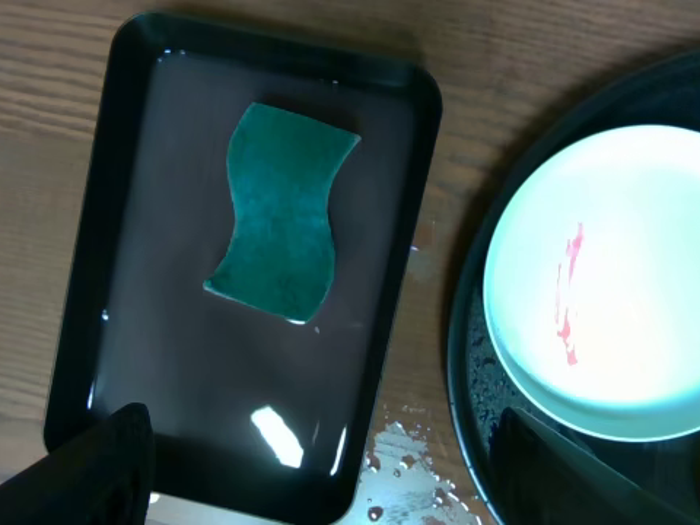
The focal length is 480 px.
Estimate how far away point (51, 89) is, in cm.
30.6
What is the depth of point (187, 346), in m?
0.31
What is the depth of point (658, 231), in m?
0.29
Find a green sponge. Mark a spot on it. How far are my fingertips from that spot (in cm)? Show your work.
Where the fingertips would meet: pixel (318, 431), depth ≈ 9.5 cm
Green sponge: pixel (288, 150), depth ≈ 26.9 cm
Ahead = object depth − fingertip depth = 26.9 − 9.5 = 17.4 cm
Right of the fingertips ≈ -1.9 cm
Down from the fingertips ≈ -9.8 cm
Distance = √(ahead² + right² + down²) = √(17.4² + (-1.9)² + (-9.8)²) = 20.1 cm
